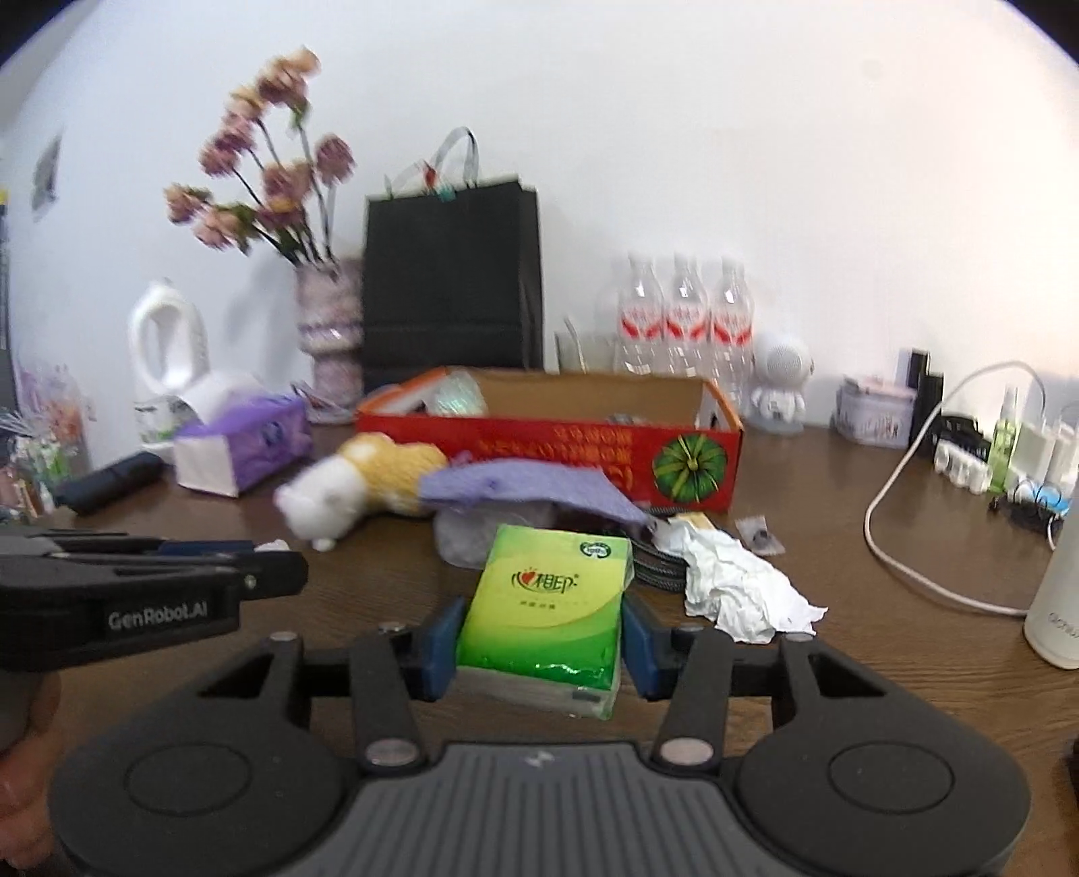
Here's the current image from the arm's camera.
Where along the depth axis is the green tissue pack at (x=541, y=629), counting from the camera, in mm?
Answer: Approx. 128 mm
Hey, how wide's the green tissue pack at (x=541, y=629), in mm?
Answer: Approx. 41 mm
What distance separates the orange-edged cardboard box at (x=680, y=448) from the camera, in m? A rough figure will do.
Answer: Approx. 0.37 m
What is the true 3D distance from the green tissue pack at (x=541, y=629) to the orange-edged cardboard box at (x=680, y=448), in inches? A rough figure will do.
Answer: Approx. 11 in
